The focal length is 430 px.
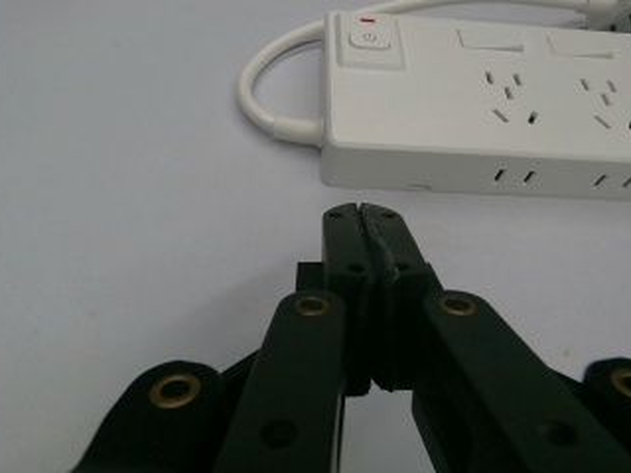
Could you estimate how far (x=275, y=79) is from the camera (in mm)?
208

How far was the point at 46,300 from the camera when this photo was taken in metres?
0.15

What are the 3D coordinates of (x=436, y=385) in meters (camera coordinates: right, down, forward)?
(0.021, 0.025, 0.072)

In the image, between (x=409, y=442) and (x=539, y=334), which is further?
(x=539, y=334)

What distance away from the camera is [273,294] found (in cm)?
15.2

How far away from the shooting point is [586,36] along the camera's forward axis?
7.99 inches

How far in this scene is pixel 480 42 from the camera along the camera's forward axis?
193mm

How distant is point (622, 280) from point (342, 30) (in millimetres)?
156

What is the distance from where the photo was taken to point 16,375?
133mm

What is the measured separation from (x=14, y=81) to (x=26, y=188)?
63mm

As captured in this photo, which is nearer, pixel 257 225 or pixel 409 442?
pixel 409 442

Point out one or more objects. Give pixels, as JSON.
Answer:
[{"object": "floppy cord", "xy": [247, 87]}]

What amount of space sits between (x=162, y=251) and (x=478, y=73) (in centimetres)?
14.9

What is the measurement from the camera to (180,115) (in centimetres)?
19.3

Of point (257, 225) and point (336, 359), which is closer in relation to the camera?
point (336, 359)

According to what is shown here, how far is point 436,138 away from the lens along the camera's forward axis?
0.16 meters

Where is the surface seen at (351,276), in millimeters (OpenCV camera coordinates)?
(7, 8, 83)

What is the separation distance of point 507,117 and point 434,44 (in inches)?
1.96
